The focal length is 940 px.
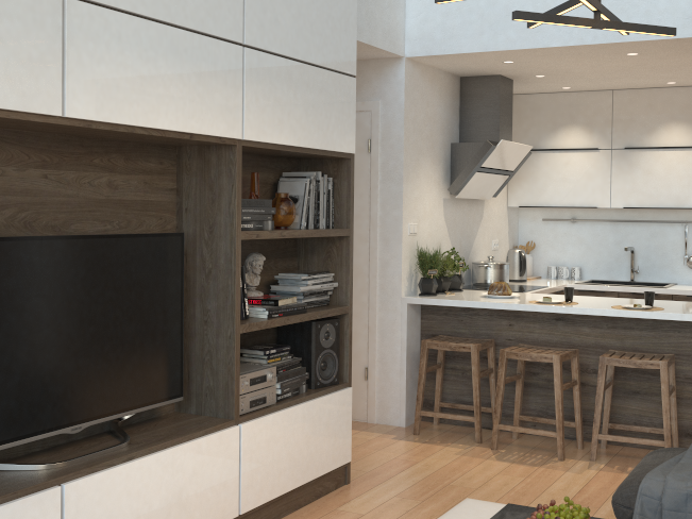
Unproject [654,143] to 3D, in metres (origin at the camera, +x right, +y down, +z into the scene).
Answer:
(2.42, -0.91, 7.34)

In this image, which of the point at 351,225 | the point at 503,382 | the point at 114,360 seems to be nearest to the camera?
the point at 114,360

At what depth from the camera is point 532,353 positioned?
5466 millimetres

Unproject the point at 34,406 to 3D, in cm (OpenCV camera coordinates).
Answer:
(-106, 50, 322)

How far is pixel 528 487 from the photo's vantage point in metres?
4.84

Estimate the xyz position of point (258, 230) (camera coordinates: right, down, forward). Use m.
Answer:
(-0.38, -0.13, 4.16)

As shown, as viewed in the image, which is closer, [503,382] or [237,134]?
[237,134]

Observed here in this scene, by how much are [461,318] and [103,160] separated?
3.14 m

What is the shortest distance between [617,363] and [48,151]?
336cm

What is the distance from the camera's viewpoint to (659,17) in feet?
17.4

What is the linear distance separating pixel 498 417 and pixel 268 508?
1.84m

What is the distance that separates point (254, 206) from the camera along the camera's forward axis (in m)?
4.12

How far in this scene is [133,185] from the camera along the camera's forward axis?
3.82m

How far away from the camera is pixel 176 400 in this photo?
3.89 meters

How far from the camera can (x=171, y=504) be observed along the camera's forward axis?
11.7 feet

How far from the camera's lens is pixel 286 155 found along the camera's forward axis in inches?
182

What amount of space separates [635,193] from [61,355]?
5.33m

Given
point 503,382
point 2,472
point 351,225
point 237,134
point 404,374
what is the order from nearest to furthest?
1. point 2,472
2. point 237,134
3. point 351,225
4. point 503,382
5. point 404,374

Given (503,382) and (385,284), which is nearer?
(503,382)

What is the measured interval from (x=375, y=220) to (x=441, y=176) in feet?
2.46

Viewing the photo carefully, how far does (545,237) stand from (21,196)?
18.3 ft

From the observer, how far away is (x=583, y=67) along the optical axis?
6.36m
